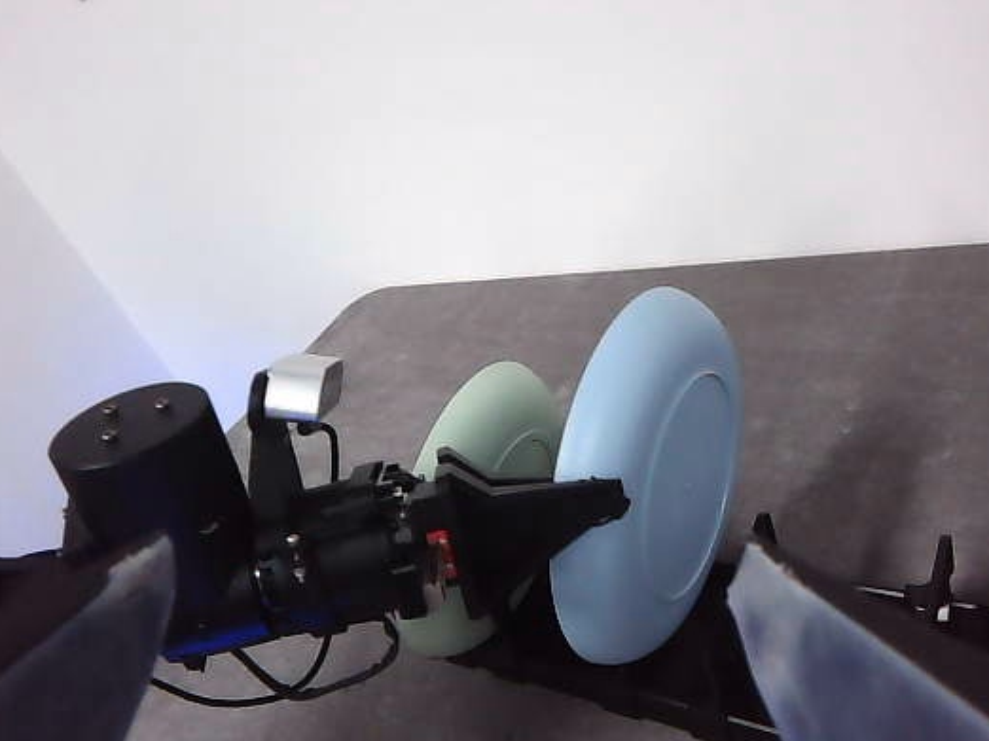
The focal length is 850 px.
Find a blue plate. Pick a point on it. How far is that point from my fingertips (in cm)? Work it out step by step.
Where the fingertips would meet: at (455, 554), depth ~ 13.4 cm
Blue plate: at (654, 419), depth ~ 39.5 cm
Forward = object depth - fingertip depth = 39.5 - 13.4 = 26.1 cm
Right of the fingertips ~ 9.2 cm
Down from the fingertips ~ -1.2 cm
Total distance = sqrt(forward**2 + right**2 + down**2) = sqrt(26.1**2 + 9.2**2 + (-1.2)**2) = 27.7 cm
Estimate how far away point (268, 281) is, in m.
1.318
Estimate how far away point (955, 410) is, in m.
0.611
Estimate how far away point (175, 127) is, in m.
1.172
